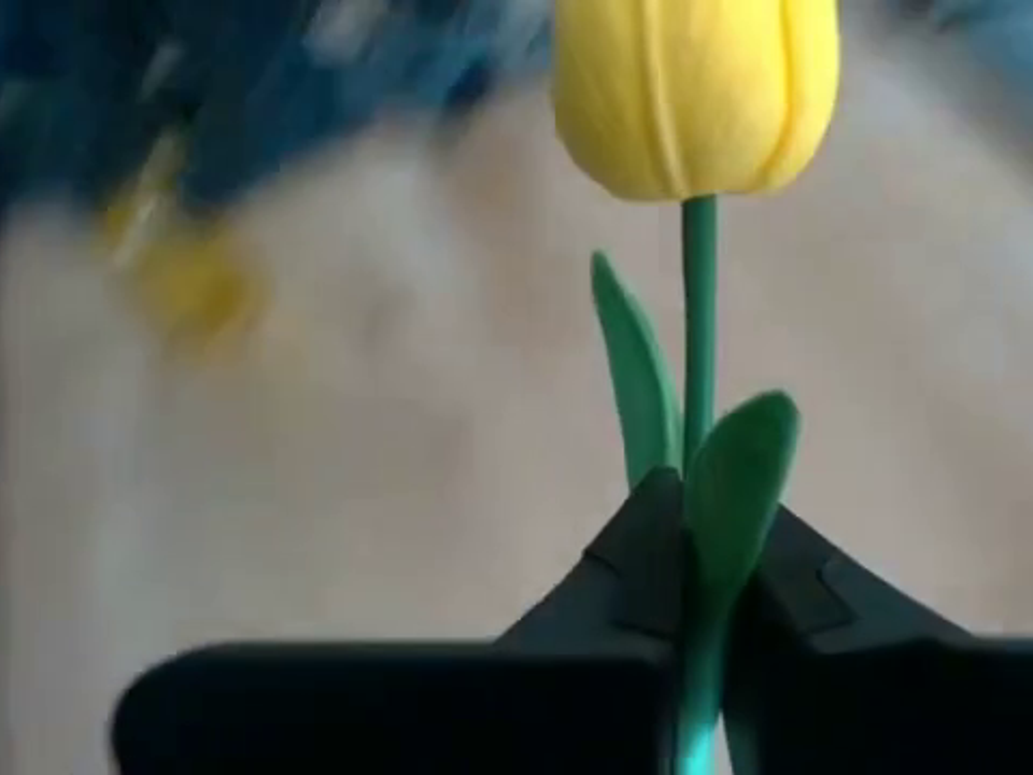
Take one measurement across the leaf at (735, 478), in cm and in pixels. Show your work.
Physical size ≈ 2.4 cm
Edges: (699, 588), (764, 394)
Size in pixels = sqrt((764 - 699)^2 + (588 - 394)^2) = 205 px
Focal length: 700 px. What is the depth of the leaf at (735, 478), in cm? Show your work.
Distance from the camera = focal length * physical size / size in pixels = 700 * 2.4 / 205 = 8.2 cm
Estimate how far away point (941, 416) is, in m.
0.350
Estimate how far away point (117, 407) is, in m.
0.373
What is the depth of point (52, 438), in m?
0.365
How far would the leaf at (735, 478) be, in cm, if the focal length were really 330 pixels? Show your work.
Distance from the camera = focal length * physical size / size in pixels = 330 * 2.4 / 205 = 3.9 cm
